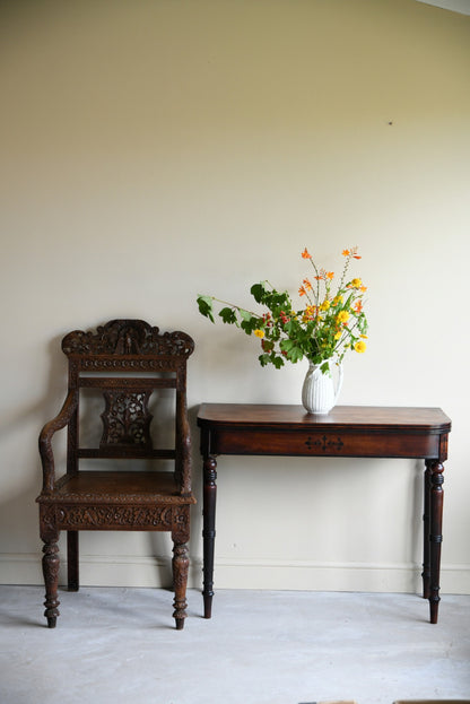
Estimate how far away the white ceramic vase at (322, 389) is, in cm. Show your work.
Edge pixels: (318, 365), (318, 416)
Actual size ~ 20.5 cm
Size in the image = 416 - 365 = 51 px
Focal length ~ 710 px
Distance from the camera = focal length * actual size / size in the image = 710 * 20.5 / 51 = 285.4 cm
